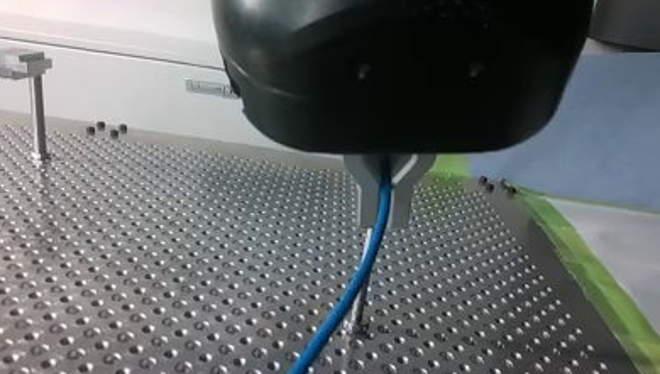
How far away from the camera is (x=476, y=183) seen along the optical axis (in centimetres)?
69.7

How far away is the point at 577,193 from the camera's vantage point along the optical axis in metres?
0.83

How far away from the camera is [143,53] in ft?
3.65

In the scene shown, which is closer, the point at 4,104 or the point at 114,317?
the point at 114,317

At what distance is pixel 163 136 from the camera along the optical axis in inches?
27.57

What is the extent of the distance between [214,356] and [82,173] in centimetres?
32.1

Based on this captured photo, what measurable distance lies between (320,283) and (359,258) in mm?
61

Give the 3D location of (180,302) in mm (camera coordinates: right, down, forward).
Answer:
(-102, 79, 353)

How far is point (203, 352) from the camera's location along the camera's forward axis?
0.31 metres

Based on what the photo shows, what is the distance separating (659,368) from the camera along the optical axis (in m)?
0.35

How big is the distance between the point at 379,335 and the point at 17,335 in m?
0.22

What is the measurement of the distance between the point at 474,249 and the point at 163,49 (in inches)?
34.88

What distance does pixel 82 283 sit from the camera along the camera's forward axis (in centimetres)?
35.9

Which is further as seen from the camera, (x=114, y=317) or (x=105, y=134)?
(x=105, y=134)

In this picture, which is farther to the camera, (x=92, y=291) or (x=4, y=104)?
(x=4, y=104)

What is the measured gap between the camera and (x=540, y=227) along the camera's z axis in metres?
0.57

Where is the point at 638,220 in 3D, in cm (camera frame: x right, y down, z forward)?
(39.9, 4.4, 65.7)
